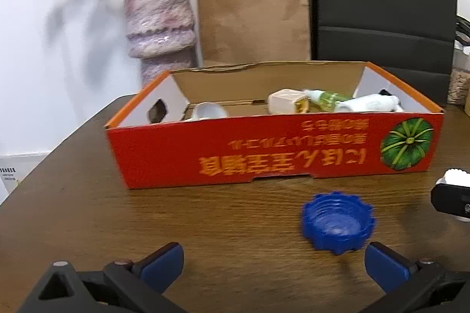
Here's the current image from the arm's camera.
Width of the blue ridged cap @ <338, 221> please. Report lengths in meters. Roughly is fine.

0.05 meters.

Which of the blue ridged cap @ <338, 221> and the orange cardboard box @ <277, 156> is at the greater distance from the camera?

The orange cardboard box.

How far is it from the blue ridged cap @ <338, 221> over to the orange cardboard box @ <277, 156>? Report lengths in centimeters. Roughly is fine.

8 centimeters.

